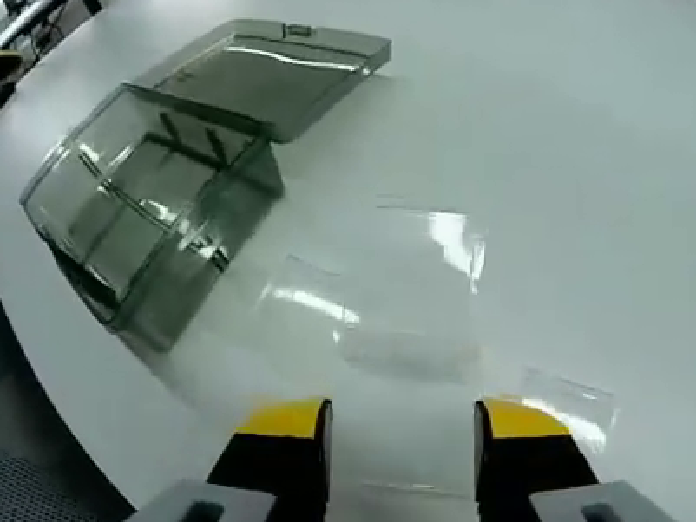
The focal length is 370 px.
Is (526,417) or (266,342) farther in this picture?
(266,342)

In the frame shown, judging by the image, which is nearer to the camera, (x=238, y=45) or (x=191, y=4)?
(x=238, y=45)

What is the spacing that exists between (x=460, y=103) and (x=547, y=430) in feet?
0.685

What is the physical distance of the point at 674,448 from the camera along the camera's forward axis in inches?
4.08

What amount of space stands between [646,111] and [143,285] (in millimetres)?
354

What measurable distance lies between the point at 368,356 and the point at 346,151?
4.74 inches

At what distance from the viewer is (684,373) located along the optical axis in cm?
11.9

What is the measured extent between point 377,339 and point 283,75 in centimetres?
18.6

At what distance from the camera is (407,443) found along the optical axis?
0.133m

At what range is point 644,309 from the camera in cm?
13.9

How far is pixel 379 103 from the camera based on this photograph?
0.229 meters

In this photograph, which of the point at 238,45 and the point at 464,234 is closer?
the point at 464,234

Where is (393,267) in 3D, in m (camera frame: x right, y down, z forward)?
(0.021, 0.003, 0.171)

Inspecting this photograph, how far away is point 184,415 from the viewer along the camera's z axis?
0.149 metres

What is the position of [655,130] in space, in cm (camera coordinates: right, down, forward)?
(23.3, -9.8, 19.4)

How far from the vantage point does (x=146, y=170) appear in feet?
0.744

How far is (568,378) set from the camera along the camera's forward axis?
133mm
